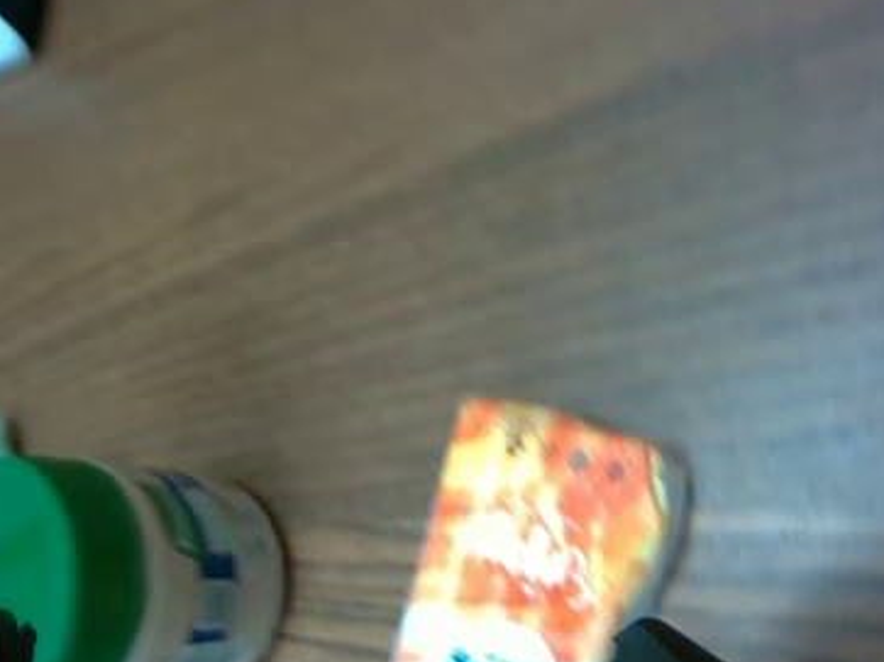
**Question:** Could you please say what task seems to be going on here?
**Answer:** The gripper seems to be moving near items on a wood-grain surface, perhaps to pick one up.

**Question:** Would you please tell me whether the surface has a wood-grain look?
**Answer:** Yes, it does.

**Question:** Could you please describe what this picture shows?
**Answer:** A blurry close view of a wood-grain surface with a green-lidded container at the lower left and a shiny red, orange and yellow item near the bottom, with dark parts at the edges.

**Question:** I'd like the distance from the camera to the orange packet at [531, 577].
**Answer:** 0.180 m

